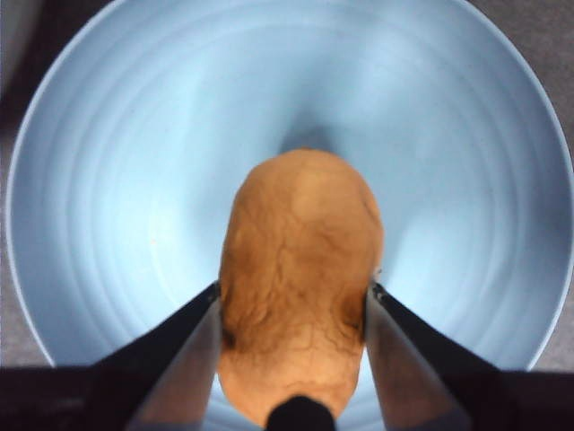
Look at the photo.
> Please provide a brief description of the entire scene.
A rounded, oblong orange-brown item is positioned between the dark fingers of a gripper. Beneath it is a round, pale blue dish, which rests on a dark greyish surface.
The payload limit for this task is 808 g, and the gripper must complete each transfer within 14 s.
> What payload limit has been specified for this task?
The specified payload limit is 808 g.
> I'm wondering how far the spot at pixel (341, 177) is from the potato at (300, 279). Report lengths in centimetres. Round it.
3 cm.
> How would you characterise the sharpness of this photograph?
Soft and somewhat blurry
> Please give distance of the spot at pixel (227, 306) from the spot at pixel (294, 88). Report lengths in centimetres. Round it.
8 cm.
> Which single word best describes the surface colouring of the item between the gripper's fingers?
Mottled
